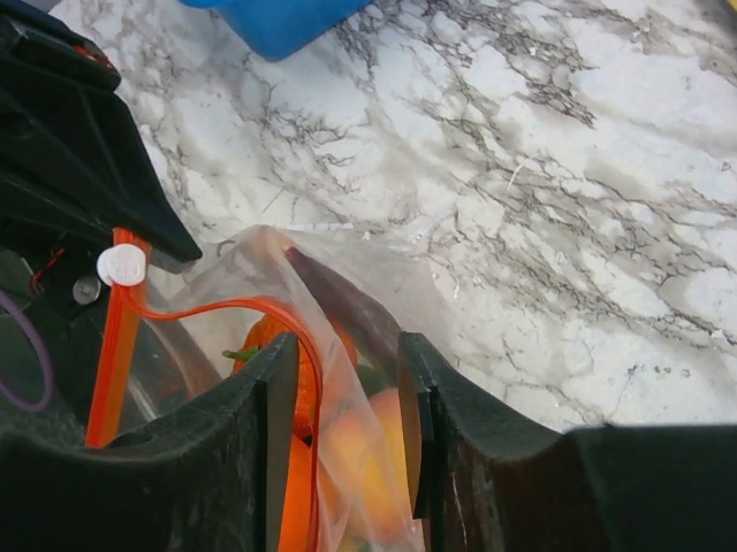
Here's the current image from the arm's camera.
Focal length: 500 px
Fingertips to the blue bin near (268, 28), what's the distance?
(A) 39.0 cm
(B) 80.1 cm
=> (A) 39.0 cm
